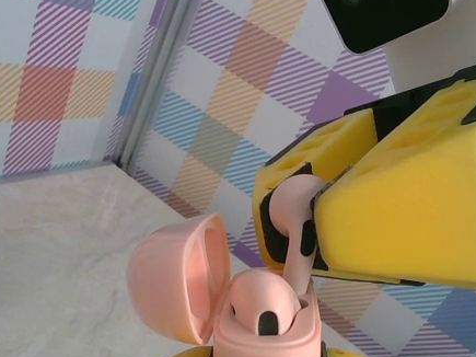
**Question:** In which direction, leftward or rightward from the camera, would a sideways sweep of the earbud at 264,301 bring it into contact with the lid? Format: JSON
**Answer:** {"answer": "leftward"}

**Question:** A vertical line sweeps across the photo from left to right. Which does it reach last, the earbud at 264,301 or the lid? Format: JSON
**Answer:** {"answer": "the earbud"}

